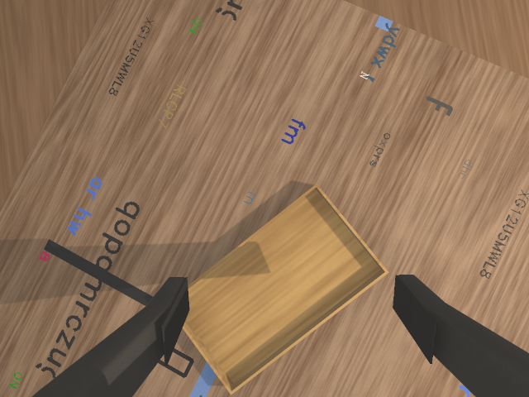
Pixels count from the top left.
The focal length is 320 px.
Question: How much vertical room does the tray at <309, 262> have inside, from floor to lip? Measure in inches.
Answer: 0.3

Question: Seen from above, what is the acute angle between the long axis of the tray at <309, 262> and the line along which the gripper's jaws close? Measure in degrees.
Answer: 38

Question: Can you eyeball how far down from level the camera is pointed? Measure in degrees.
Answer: 85

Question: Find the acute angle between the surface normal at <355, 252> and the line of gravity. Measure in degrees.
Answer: 0

